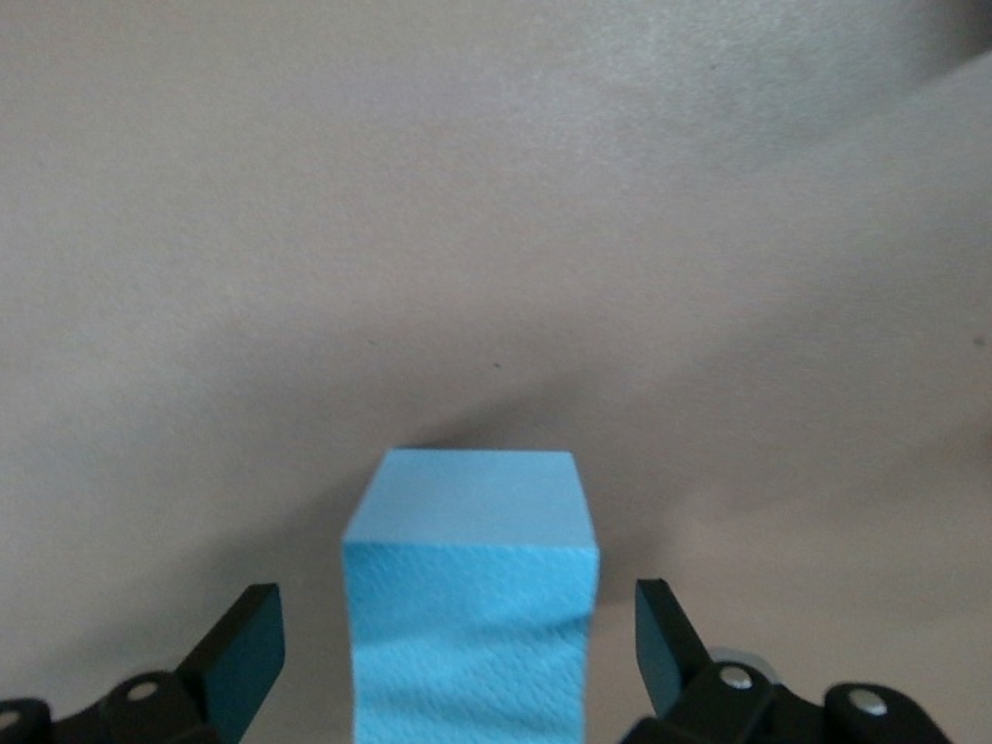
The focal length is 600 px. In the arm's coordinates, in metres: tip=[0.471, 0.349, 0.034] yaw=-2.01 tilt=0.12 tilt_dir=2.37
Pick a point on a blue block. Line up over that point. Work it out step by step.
Blue block: at (473, 557)
Going straight down, the gripper lands at: (460, 592)
Offset right in the picture: about 0.006 m
Offset up in the picture: about 0.026 m
Picture right, in the arm's axes = (cos(yaw), sin(yaw)) = (cos(-2.01), sin(-2.01)) = (-0.425, -0.905)
Picture up, in the arm's axes = (-sin(yaw), cos(yaw)) = (0.905, -0.425)
Move = offset right * picture right + offset up * picture up = 0.006 * (-0.425, -0.905) + 0.026 * (0.905, -0.425) = (0.021, -0.016) m
Goal = tip + move = (0.471, 0.349) + (0.021, -0.016) = (0.492, 0.333) m
Length of the move = sqrt(0.021^2 + (-0.016)^2) = 0.026 m
Lined up before the move (within 0.02 m)? 0.026 >= 0.02, so no
